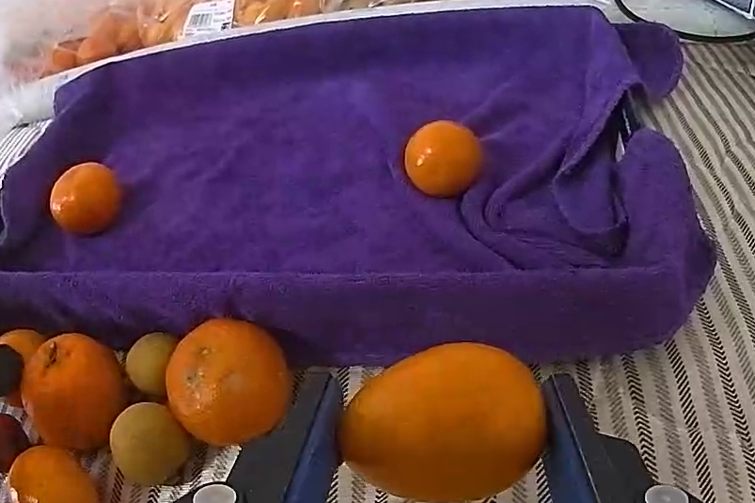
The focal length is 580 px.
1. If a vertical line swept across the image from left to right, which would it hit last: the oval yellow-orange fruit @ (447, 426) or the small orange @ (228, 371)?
The oval yellow-orange fruit
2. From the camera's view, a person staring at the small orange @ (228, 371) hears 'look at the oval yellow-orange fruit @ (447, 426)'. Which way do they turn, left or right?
Right
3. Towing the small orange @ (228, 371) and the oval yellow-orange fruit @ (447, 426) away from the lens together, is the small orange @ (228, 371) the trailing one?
No
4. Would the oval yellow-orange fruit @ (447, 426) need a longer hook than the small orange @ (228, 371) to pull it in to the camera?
No
